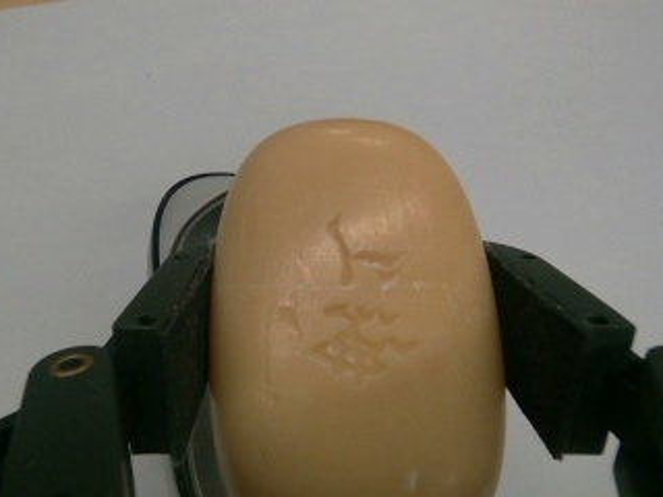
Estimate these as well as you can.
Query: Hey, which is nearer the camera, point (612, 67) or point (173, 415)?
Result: Point (173, 415)
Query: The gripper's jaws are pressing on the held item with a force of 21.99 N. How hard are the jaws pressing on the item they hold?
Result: 21.99 N
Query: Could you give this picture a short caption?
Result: Robot gripper holding a tan bar
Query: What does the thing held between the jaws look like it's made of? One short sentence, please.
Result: It looks like smooth, slightly waxy soap.
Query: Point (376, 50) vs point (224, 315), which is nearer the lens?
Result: Point (224, 315)
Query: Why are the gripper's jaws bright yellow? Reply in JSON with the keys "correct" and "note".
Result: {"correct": false, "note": "The jaws are dark, nearly black, not bright yellow."}
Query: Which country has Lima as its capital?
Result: Peru
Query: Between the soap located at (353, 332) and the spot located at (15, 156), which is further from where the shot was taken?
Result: The spot located at (15, 156)
